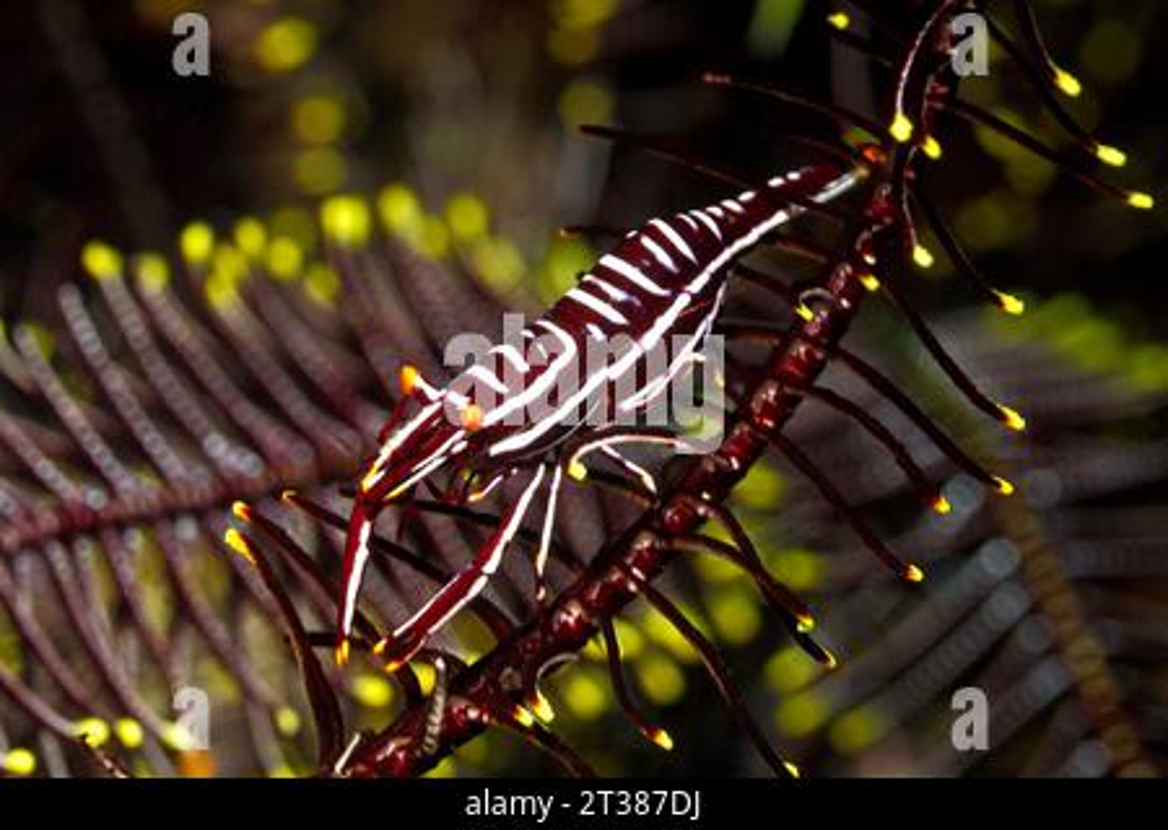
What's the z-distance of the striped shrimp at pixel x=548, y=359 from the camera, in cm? 6.3 cm
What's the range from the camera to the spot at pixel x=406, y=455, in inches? 2.5 in
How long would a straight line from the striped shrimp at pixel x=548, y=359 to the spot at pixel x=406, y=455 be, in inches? 0.2 in
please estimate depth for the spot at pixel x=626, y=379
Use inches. 2.6 in
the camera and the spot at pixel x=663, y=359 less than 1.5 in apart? no
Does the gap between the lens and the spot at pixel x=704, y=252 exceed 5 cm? yes
